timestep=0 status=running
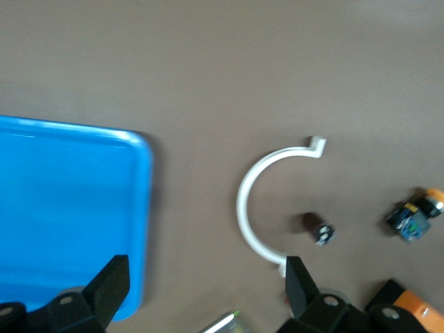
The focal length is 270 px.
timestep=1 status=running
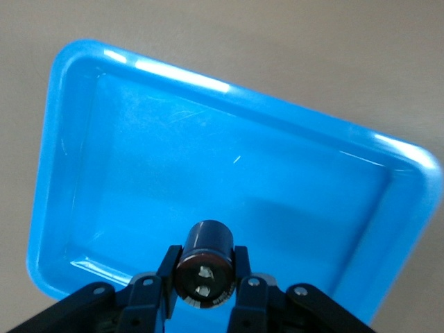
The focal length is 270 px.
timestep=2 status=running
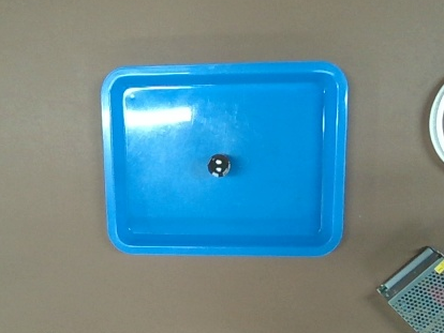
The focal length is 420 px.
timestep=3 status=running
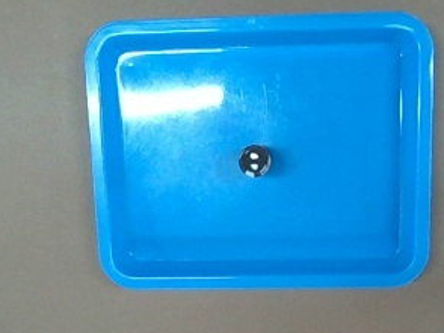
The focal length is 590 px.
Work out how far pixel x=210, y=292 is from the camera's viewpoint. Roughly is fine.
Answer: 62 cm
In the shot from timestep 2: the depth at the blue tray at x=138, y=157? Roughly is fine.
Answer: 61 cm
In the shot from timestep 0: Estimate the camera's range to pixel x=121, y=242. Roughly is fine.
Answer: 38 cm
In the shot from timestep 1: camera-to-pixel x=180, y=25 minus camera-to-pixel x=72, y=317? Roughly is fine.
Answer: 14 cm
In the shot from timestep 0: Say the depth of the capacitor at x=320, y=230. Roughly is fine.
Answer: 34 cm
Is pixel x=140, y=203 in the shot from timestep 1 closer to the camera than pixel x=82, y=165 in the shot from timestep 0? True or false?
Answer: true
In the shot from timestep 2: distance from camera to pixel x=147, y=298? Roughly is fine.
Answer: 62 cm
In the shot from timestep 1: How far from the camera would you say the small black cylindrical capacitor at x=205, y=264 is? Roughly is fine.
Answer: 13 cm
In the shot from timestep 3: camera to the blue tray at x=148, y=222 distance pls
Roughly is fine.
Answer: 62 cm
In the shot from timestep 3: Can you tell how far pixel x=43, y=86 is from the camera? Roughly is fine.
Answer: 62 cm
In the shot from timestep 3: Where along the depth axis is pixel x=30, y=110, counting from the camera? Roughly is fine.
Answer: 63 cm
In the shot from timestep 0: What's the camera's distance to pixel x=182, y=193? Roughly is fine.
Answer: 37 cm
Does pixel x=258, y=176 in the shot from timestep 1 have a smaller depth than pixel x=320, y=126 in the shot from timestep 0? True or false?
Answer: true
